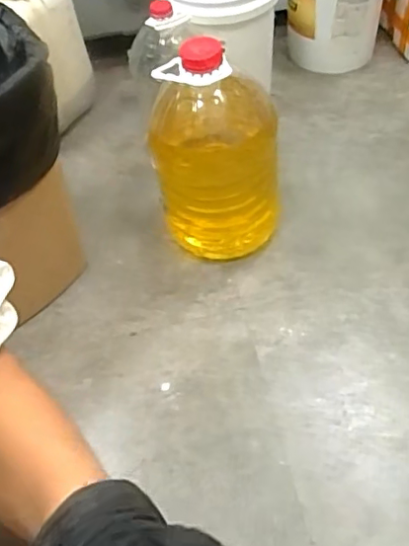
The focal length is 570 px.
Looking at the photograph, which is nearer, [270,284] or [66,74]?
[270,284]

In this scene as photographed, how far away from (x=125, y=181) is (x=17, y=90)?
0.559 meters

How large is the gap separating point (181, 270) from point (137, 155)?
0.373 m

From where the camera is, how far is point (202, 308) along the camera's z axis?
120.1 cm

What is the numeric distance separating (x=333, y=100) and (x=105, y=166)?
0.636 meters

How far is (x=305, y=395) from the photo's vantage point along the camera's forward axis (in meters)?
1.047

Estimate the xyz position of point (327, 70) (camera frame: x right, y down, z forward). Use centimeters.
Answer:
(36.9, -61.0, 163.8)

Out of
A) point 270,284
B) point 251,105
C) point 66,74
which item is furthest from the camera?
point 66,74

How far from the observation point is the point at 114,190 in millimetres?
1407

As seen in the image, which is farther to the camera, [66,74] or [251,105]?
[66,74]

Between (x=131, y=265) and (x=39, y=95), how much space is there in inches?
18.79

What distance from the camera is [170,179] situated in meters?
1.101

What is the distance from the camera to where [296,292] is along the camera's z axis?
120.2 centimetres

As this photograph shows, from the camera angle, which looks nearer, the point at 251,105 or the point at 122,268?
the point at 251,105

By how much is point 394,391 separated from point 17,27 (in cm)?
91.0

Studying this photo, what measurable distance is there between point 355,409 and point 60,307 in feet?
2.057

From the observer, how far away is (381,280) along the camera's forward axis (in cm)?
119.8

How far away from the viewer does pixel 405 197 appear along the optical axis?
4.305 ft

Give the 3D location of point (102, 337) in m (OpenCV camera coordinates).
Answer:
(-0.204, 0.121, 1.188)

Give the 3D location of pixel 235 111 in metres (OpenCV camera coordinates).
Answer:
(0.061, -0.317, 1.077)

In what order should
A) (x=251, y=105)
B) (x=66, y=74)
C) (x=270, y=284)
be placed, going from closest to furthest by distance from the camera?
(x=251, y=105), (x=270, y=284), (x=66, y=74)

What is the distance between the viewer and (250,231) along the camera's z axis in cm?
119.7

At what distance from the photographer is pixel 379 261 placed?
1.224m
